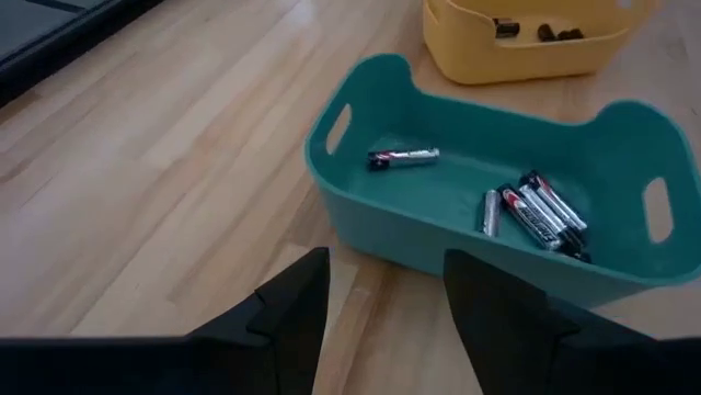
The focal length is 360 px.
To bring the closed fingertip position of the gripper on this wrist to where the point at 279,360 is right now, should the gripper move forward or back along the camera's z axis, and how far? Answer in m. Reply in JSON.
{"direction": "back", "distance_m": 0.050}

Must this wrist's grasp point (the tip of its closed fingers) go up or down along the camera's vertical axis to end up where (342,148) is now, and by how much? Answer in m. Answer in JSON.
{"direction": "up", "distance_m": 0.048}

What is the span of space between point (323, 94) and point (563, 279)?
201 millimetres

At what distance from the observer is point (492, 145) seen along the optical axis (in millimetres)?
210

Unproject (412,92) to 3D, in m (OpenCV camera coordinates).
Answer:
(0.034, -0.062, 0.204)

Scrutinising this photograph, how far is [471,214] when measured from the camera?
0.20 metres

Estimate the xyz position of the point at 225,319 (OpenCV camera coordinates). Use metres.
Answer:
(-0.023, 0.021, 0.063)

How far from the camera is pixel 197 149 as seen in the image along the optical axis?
23.4 centimetres

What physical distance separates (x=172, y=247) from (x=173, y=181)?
0.157ft

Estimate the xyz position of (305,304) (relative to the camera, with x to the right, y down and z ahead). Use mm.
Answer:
(-10, 22, 74)

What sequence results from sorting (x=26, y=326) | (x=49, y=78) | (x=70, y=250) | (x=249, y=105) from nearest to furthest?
(x=26, y=326) < (x=70, y=250) < (x=249, y=105) < (x=49, y=78)

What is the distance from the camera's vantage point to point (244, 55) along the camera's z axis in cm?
29.9

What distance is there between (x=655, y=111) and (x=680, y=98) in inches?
5.96

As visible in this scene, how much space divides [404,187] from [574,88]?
170mm

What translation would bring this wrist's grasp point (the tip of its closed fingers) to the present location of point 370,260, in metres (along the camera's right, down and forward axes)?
(-0.001, 0.012, 0.076)

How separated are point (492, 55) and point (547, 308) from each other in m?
0.23

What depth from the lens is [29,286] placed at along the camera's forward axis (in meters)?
0.18

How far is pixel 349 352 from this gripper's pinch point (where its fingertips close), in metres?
0.07

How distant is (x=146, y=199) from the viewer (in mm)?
210

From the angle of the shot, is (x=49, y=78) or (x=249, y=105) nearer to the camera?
(x=249, y=105)

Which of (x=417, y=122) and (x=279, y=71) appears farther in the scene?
(x=279, y=71)

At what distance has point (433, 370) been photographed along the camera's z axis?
154 mm

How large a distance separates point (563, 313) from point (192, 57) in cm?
32.5

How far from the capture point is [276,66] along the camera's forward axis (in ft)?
0.95

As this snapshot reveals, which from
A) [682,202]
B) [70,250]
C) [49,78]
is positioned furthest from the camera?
[49,78]

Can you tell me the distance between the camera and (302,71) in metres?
0.28

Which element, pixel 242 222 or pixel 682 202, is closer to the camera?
pixel 682 202
